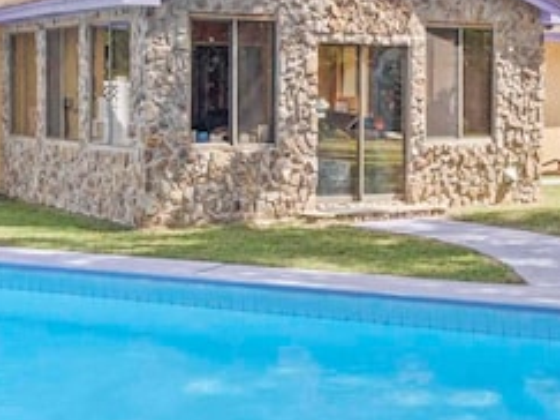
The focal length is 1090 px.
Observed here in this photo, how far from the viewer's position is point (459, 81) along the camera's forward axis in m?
14.7

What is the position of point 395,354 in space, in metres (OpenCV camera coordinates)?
(0.89, 1.11, 8.64)

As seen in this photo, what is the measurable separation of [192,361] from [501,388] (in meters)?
2.41

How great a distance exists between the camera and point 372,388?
317 inches

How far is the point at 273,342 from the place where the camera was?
903 cm

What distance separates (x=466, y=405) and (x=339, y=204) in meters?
6.46

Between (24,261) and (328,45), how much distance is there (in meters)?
5.08

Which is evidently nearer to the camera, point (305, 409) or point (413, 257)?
point (305, 409)

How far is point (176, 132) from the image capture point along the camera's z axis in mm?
12776

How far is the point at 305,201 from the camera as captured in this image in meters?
13.7

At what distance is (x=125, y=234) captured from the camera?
1249cm

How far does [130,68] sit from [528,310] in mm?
6192

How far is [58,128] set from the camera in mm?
14816

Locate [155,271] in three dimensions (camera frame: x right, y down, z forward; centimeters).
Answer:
(-113, 55, 994)

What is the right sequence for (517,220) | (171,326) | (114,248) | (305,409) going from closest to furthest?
(305,409) → (171,326) → (114,248) → (517,220)

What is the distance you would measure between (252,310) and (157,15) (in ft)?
14.8

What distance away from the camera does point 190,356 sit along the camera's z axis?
349 inches

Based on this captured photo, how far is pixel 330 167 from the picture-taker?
45.6 feet

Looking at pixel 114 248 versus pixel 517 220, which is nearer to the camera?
pixel 114 248

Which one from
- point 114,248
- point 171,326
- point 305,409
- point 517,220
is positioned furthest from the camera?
point 517,220

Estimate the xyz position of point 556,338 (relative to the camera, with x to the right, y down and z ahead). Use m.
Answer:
(2.08, 0.95, 8.42)

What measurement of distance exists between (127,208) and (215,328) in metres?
4.14
